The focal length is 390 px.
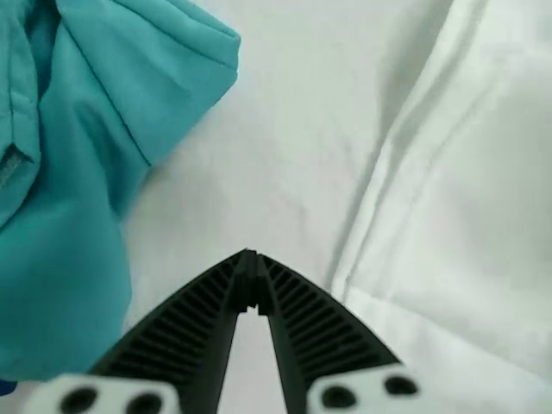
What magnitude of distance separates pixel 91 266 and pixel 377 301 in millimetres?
115

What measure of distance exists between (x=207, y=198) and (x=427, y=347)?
11.4 cm

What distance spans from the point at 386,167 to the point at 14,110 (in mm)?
135

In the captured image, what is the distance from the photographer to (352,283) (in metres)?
0.167

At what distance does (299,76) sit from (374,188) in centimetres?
5.5

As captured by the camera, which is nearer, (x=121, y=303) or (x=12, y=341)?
(x=12, y=341)

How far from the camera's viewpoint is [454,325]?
0.547ft

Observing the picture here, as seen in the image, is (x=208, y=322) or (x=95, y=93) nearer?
(x=208, y=322)

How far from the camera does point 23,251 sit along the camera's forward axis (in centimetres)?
13.3

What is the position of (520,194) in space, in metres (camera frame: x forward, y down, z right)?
(0.156, -0.005, 0.098)

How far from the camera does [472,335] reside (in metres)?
0.167

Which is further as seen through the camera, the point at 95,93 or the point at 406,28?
the point at 406,28

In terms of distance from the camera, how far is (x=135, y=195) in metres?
0.167

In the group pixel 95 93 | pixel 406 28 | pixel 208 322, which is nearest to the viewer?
pixel 208 322

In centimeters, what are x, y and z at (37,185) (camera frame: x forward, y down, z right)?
(13.0, -0.7, -7.9)

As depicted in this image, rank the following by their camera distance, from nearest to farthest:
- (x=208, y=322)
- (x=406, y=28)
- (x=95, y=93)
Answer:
(x=208, y=322) → (x=95, y=93) → (x=406, y=28)

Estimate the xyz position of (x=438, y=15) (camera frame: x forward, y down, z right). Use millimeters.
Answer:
(148, -72, 62)

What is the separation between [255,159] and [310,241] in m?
0.042

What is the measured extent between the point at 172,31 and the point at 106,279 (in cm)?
9.3

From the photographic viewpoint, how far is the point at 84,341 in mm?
152

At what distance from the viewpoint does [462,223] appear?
16.0 centimetres

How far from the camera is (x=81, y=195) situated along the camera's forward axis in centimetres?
12.9

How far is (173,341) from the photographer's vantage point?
3.49 inches
